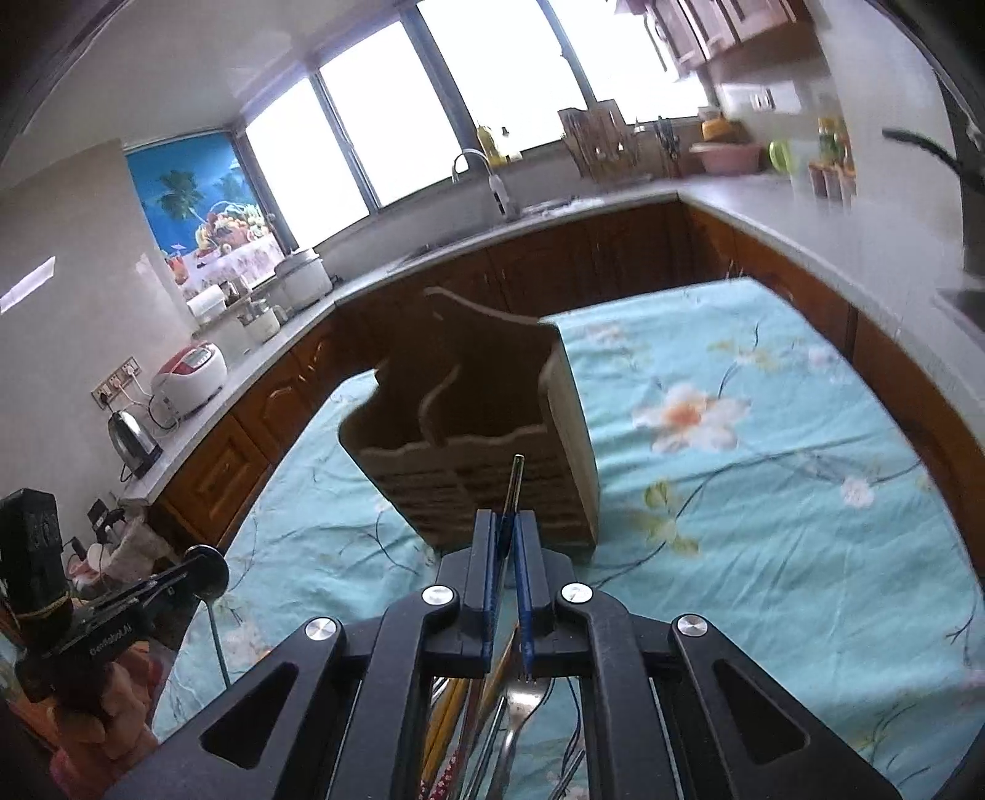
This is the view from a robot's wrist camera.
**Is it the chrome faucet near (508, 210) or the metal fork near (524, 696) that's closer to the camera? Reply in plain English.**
The nearer to the camera, of the chrome faucet near (508, 210) and the metal fork near (524, 696), is the metal fork.

